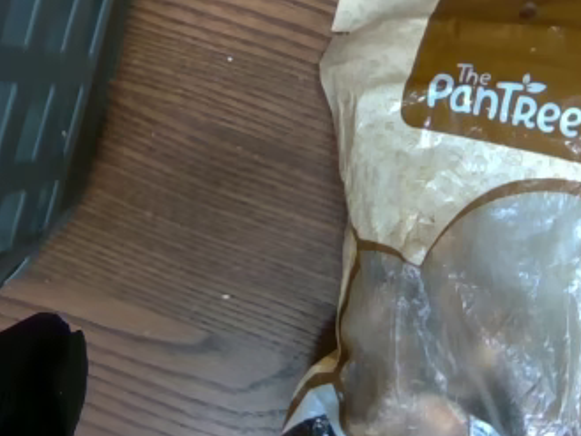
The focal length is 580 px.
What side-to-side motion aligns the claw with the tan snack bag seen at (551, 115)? right 2.7 inches
